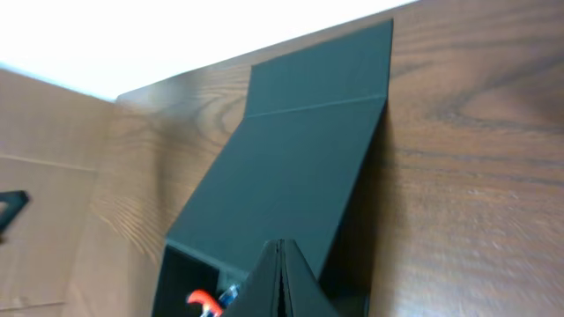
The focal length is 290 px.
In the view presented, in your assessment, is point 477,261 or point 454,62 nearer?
point 477,261

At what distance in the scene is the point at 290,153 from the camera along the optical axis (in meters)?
0.275

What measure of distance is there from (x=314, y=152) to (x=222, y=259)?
11.8 centimetres

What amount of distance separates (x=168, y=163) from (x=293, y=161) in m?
0.338

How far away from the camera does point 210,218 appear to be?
0.918 feet

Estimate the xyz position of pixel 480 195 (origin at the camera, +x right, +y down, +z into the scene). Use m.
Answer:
(0.134, 0.026, 0.189)

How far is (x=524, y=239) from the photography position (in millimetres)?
170

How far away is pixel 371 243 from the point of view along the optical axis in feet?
0.768

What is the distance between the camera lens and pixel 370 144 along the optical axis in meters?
0.228

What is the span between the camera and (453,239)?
0.640ft

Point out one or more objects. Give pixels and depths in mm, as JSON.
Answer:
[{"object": "lid", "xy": [291, 176], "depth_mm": 251}]

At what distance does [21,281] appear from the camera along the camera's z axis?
73.4 cm

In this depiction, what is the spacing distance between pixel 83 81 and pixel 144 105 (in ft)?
0.866

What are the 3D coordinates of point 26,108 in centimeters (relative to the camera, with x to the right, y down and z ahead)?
(-64.4, -12.4, 72.2)

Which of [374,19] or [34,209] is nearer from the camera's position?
[374,19]

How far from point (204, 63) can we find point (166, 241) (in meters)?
0.314

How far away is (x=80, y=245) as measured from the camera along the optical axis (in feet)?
2.688

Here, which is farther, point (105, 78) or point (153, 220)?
point (105, 78)
